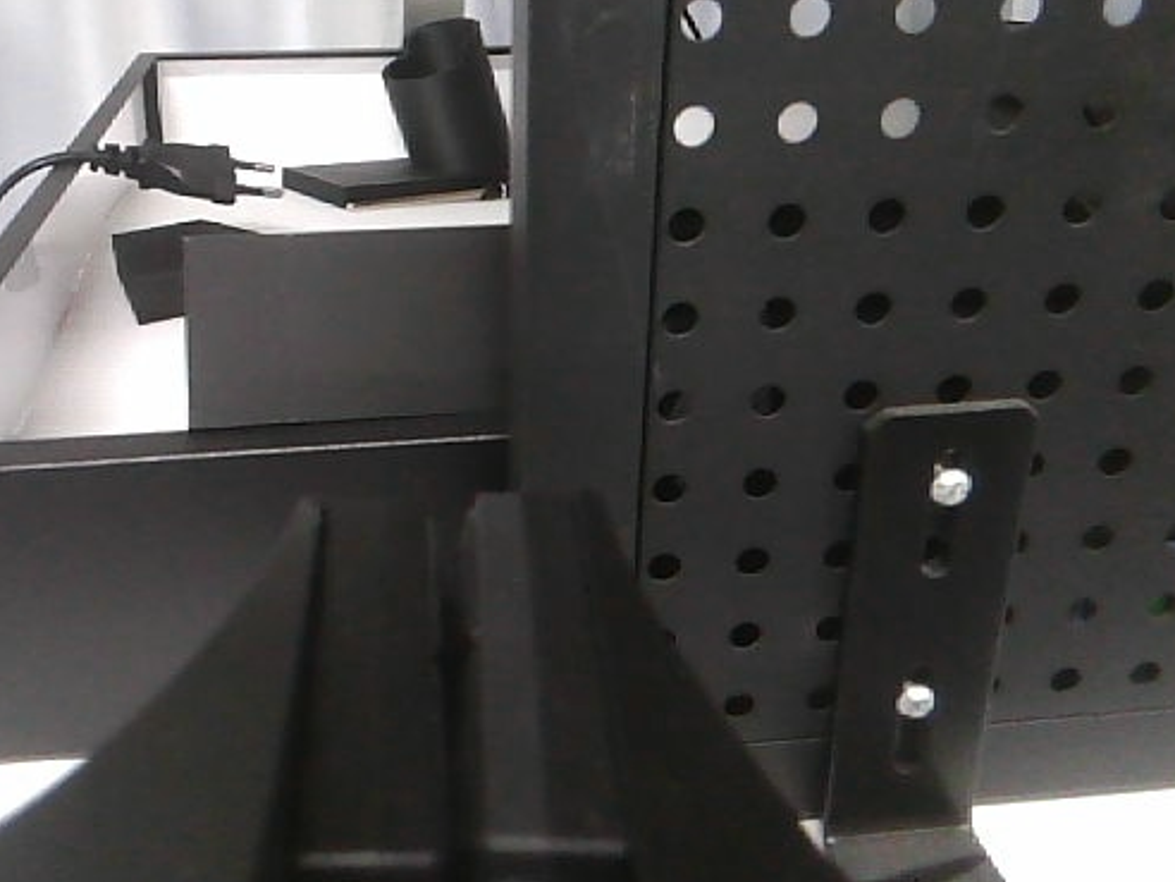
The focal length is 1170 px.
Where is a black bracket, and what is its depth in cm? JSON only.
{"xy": [934, 593], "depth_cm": 20.6}
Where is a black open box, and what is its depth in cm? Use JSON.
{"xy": [163, 450], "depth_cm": 22.6}
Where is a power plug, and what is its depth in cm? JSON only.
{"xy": [187, 170], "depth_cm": 40.8}
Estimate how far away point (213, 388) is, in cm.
23.1
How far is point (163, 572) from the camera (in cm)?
23.2
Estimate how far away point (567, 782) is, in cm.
6.9
